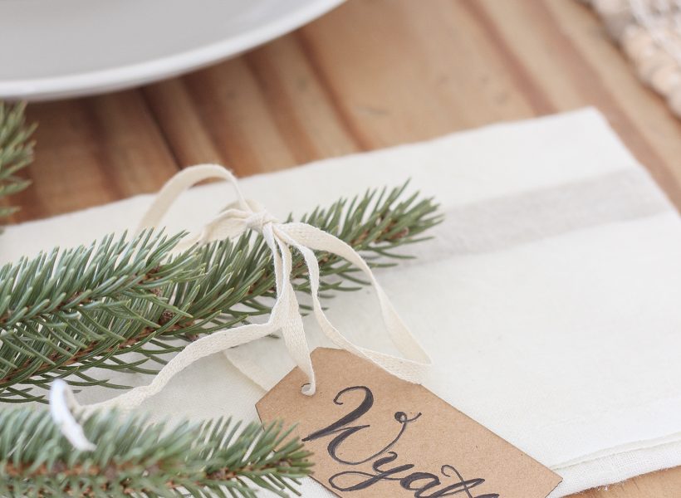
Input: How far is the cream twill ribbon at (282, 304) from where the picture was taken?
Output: approximately 40.0cm
